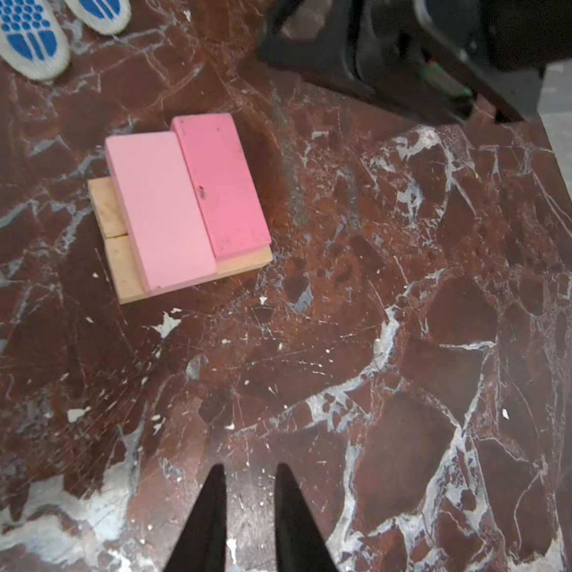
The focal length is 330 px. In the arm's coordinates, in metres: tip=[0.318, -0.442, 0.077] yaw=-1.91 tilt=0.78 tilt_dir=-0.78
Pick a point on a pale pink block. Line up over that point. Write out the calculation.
Pale pink block: pixel (144, 156)
Going straight down, the gripper lands at: (192, 444)
Error right in the image ~ -0.032 m
Error up in the image ~ 0.111 m
Image right, in the arm's axes = (cos(yaw), sin(yaw)) = (cos(-1.91), sin(-1.91)) = (-0.333, -0.943)
Image up, in the arm's axes = (-sin(yaw), cos(yaw)) = (0.943, -0.333)
Move = error right * image right + error up * image up = -0.032 * (-0.333, -0.943) + 0.111 * (0.943, -0.333) = (0.115, -0.007) m
Target = tip + move = (0.318, -0.442) + (0.115, -0.007) = (0.433, -0.449) m
Distance to move = sqrt(0.115**2 + (-0.007)**2) = 0.115 m
Lined up before moving (within 0.02 m)? 0.115 >= 0.02, so no
